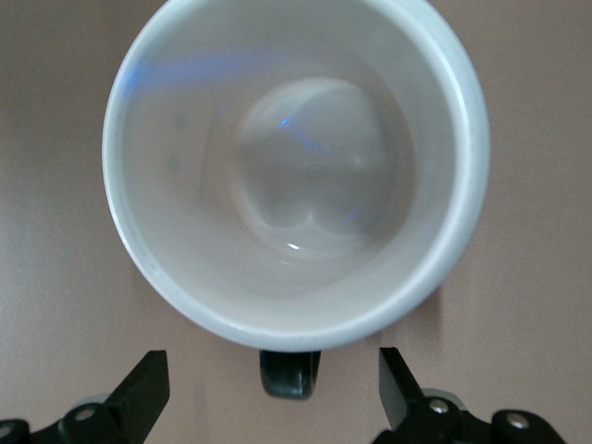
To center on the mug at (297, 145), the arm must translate right.
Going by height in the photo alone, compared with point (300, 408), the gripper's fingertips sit higher.
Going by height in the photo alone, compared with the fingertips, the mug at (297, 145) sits higher.
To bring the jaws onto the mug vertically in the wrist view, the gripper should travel 9.5 cm up.
